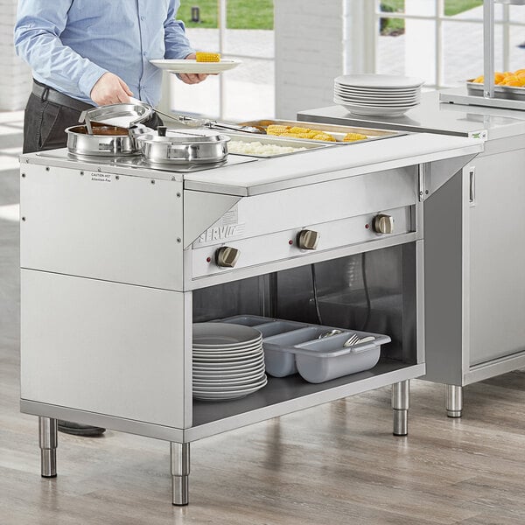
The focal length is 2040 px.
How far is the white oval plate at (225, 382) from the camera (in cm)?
557.6
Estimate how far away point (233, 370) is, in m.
5.584
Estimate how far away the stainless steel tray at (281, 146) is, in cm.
593.5
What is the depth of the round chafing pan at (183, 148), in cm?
521.6
